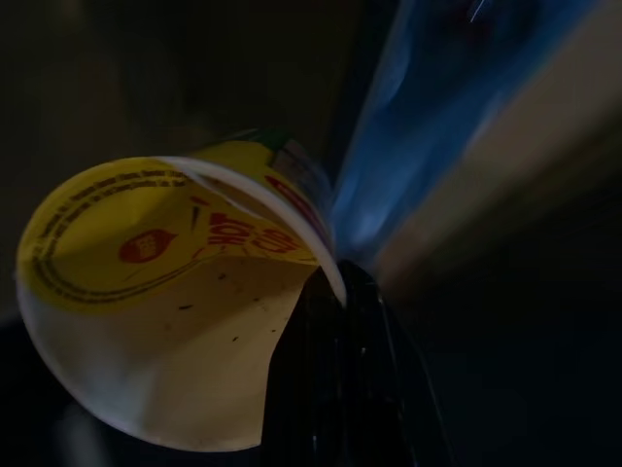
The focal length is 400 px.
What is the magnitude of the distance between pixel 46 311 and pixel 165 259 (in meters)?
0.036

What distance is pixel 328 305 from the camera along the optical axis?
0.080 metres

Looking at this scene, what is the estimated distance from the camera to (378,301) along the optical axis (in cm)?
8.1

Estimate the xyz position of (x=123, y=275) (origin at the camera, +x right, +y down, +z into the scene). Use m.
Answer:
(-0.051, 0.012, 0.105)

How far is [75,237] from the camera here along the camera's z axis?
8.5cm

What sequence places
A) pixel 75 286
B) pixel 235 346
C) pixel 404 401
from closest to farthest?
pixel 404 401 → pixel 75 286 → pixel 235 346

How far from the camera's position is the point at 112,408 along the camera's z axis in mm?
97

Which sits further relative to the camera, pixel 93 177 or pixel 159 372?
pixel 159 372

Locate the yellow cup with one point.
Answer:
(176, 293)

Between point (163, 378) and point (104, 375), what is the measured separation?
0.062 feet

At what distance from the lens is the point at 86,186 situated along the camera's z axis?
0.262ft

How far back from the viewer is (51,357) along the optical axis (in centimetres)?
8.7

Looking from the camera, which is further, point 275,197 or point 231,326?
point 231,326

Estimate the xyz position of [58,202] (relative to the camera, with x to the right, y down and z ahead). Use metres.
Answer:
(-0.051, -0.006, 0.078)

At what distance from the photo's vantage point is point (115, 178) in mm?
81

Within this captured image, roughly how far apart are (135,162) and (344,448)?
0.212ft

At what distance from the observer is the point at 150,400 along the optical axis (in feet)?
0.349
